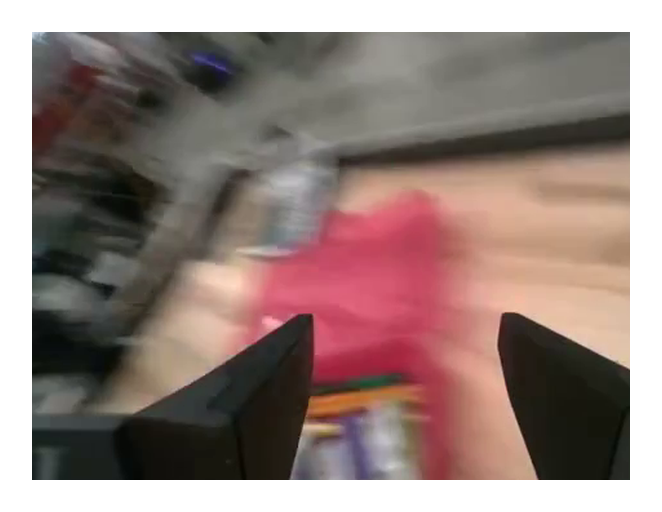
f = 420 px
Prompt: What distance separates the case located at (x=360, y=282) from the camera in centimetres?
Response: 38

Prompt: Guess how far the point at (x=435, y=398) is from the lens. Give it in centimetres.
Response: 27

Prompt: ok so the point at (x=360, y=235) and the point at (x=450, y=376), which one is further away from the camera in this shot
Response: point at (x=360, y=235)

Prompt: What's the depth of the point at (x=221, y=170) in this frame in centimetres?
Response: 74

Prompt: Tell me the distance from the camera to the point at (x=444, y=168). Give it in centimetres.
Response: 40

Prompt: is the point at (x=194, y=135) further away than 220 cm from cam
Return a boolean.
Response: true

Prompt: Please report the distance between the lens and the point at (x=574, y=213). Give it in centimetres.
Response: 28

